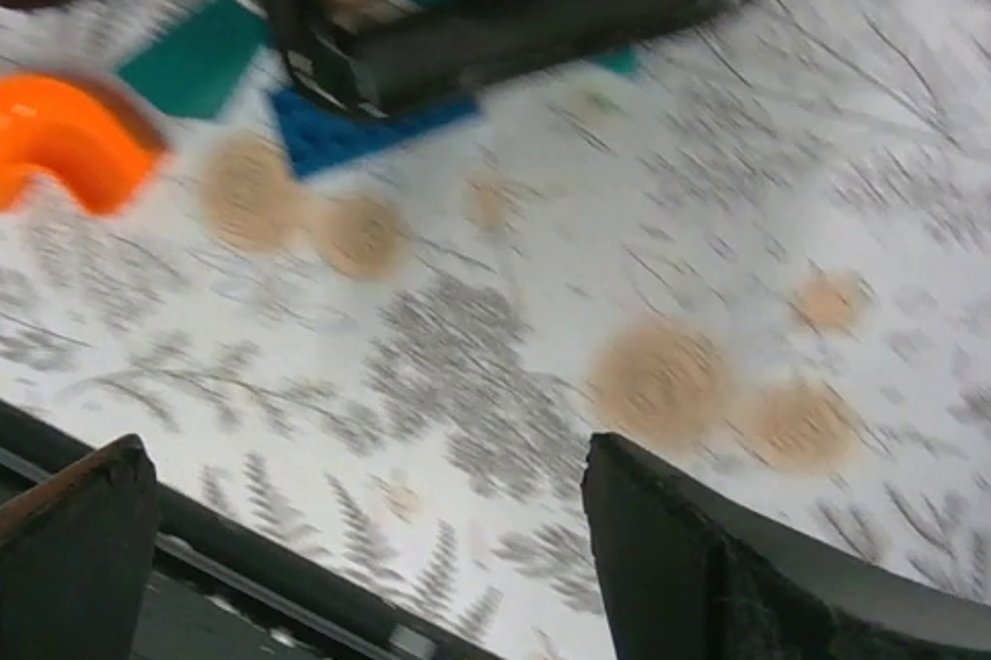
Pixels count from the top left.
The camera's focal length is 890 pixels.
To line up with the teal block at column 188, row 68, the gripper must shift left.
